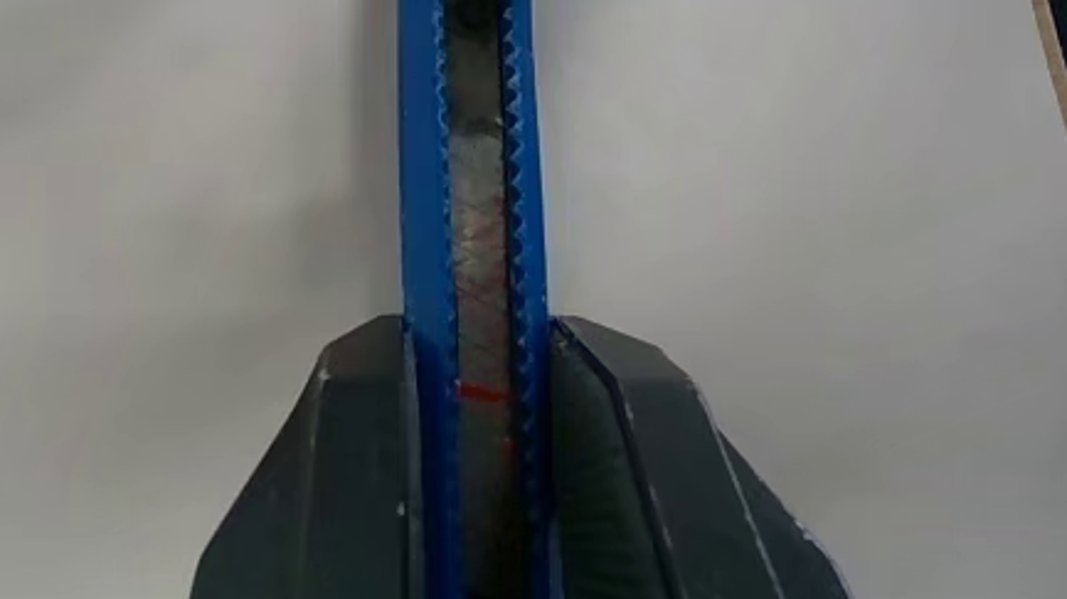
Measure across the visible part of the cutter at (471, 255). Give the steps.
Real size: about 1.4 cm
Opposite edges: (402, 258), (545, 252)
Apparent size = sqrt((545 - 402)^2 + (258 - 252)^2) = 143 px
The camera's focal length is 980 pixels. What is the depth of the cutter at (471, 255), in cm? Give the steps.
Distance = focal length * real size / apparent size = 980 * 1.4 / 143 = 9.6 cm
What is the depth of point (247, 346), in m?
0.104
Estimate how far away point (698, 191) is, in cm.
11.2
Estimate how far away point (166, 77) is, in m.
0.110
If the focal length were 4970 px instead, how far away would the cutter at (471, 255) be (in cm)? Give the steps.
Distance = focal length * real size / apparent size = 4970 * 1.4 / 143 = 48.7 cm
